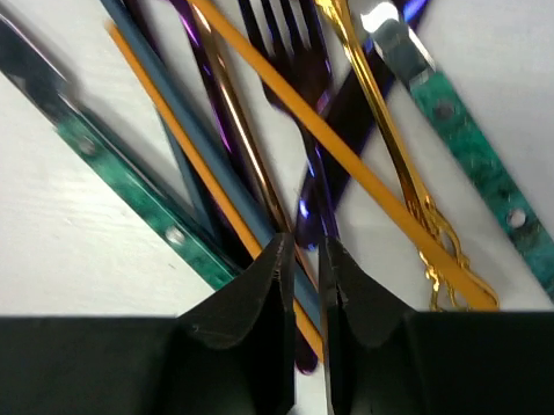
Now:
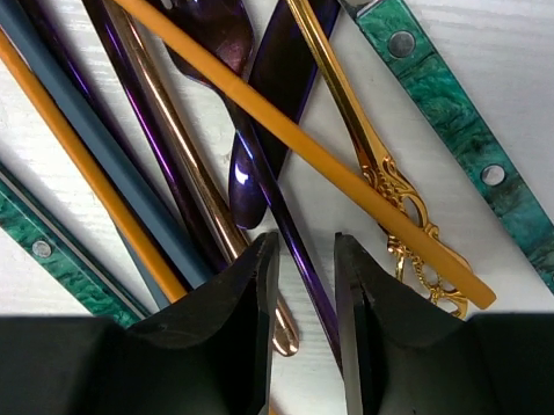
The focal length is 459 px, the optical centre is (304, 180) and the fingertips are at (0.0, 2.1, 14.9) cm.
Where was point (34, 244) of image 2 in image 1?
[169, 231]
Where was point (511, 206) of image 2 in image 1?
[531, 246]
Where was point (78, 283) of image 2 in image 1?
[206, 266]
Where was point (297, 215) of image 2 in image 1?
[350, 244]
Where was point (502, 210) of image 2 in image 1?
[523, 248]
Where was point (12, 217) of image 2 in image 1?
[150, 209]
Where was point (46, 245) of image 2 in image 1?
[180, 233]
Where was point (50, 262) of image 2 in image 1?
[182, 248]
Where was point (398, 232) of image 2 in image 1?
[433, 260]
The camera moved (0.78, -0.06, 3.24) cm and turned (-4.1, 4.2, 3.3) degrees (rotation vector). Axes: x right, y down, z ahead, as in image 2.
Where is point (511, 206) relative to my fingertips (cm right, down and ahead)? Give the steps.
Match in image 1: (531, 246)
Lens distortion: small
With the camera's turn undone = (531, 246) rotated by (4.1, -4.2, -3.3) degrees = (492, 199)
Shift in x = 492 - 511 = -19 px
Pixels from centre = 492 - 304 = 188 px
Depth = (focal length * move right - pixels from centre * move ahead) / shift = (459 * 0.78 - 188 * 3.24) / (-19) = (358.02 - 609.12) / (-19) = -251.1 / (-19) = 13.2 cm
Right of the camera = (x - centre x) * depth / focal length = (511 - 304) * 13.2 / 459 = 6.0 cm
Down from the camera = (y - centre y) * depth / focal length = (206 - 180) * 13.2 / 459 = 0.7 cm
From the fingertips = (right, down, depth) - fingertips = (6.0, 0.7, 13.2) - (0.0, 2.1, 14.9) = (6.0, -1.4, -1.7) cm
Between the fingers? no
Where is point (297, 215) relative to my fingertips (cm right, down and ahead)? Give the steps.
Match in image 1: (350, 244)
Lens distortion: small
With the camera's turn undone = (350, 244) rotated by (4.1, -4.2, -3.3) degrees = (319, 209)
Shift in x = 319 - 297 = 22 px
Pixels from centre = 319 - 304 = 15 px
Depth = (focal length * move right - pixels from centre * move ahead) / shift = (459 * 0.78 - 15 * 3.24) / 22 = (358.02 - 48.6) / 22 = 309.42 / 22 = 14.1 cm
Right of the camera = (x - centre x) * depth / focal length = (297 - 304) * 14.1 / 459 = -0.2 cm
Down from the camera = (y - centre y) * depth / focal length = (215 - 180) * 14.1 / 459 = 1.1 cm
From the fingertips = (right, down, depth) - fingertips = (-0.2, 1.1, 14.1) - (0.0, 2.1, 14.9) = (-0.2, -1.0, -0.8) cm
Between the fingers? maybe
